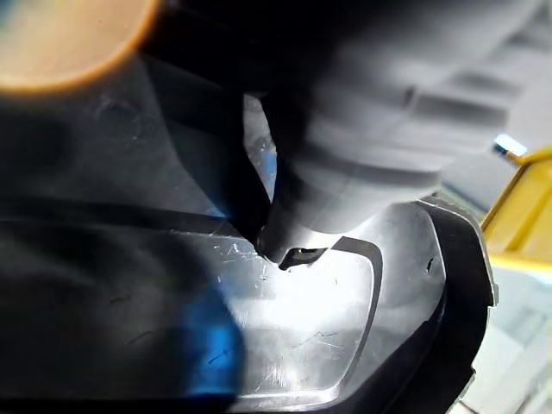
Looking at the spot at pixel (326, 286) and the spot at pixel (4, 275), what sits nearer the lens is the spot at pixel (4, 275).
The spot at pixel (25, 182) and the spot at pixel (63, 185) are 0.010 m apart.
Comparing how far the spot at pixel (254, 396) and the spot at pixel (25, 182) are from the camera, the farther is the spot at pixel (254, 396).
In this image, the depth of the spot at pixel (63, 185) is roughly 0.086 m.
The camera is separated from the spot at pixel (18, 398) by 0.090 m.
